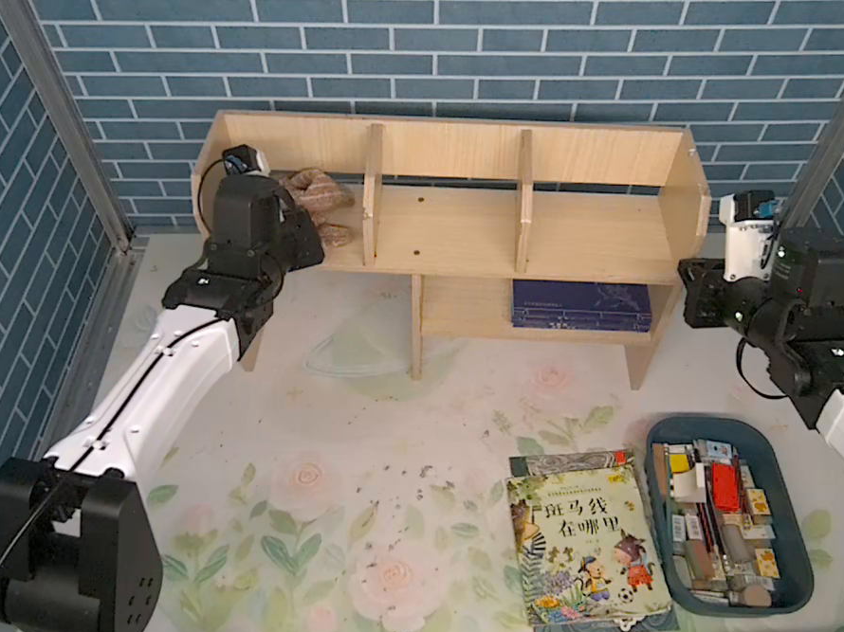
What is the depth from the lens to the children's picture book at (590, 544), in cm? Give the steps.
Opposite edges: (523, 554), (656, 534)
Physical size ≈ 16.8 cm
Apparent size = sqrt((656 - 523)^2 + (554 - 534)^2) = 134 px
Focal length ≈ 700 px
Distance from the camera = focal length * physical size / apparent size = 700 * 16.8 / 134 = 87.8 cm
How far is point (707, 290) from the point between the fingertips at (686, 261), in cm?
10.7
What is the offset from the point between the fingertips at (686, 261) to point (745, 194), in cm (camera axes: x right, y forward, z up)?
1.7, -11.8, 6.3
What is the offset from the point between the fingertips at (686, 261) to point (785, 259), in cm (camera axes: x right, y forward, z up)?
1.5, -20.0, -0.6
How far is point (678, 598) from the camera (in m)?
0.820
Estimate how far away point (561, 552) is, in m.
0.866
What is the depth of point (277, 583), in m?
0.852
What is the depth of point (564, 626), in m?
0.817
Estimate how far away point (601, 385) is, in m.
1.038
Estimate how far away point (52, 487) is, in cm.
46.5
